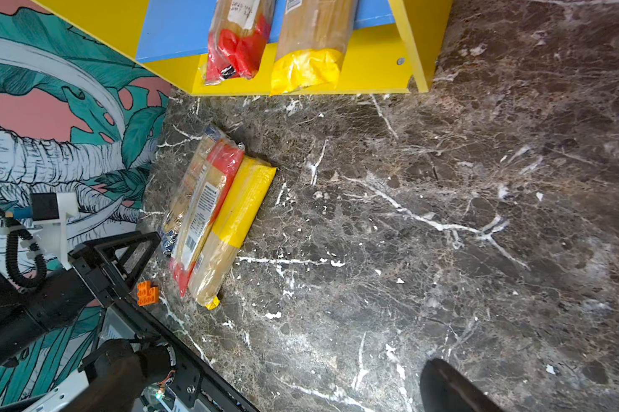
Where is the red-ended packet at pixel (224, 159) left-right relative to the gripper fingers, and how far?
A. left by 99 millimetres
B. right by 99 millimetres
A
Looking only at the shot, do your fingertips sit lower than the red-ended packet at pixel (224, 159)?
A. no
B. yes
B
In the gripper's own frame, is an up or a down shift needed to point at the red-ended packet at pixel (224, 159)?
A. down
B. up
A
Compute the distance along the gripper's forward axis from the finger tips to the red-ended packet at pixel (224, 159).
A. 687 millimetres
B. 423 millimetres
B
